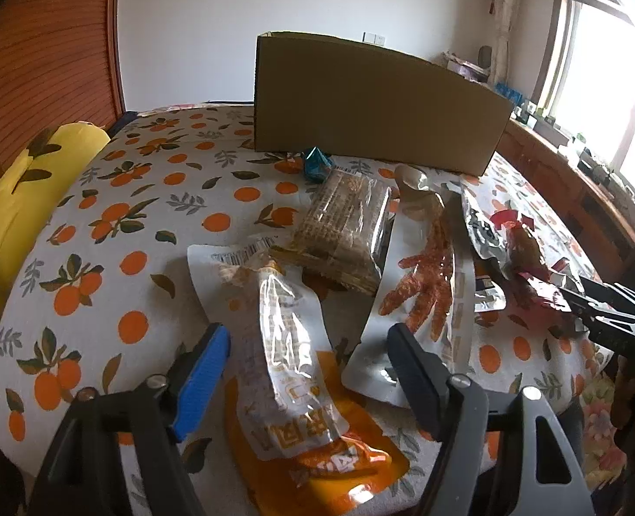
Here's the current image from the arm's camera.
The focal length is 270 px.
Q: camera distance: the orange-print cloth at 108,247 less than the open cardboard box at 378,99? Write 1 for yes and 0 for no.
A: 1
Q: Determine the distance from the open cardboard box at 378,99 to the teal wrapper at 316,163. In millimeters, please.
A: 93
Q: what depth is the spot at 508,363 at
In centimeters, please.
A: 13.5
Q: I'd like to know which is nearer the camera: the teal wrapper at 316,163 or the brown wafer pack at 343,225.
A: brown wafer pack
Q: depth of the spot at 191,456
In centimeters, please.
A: 8.4
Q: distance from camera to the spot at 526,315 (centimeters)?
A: 16.5
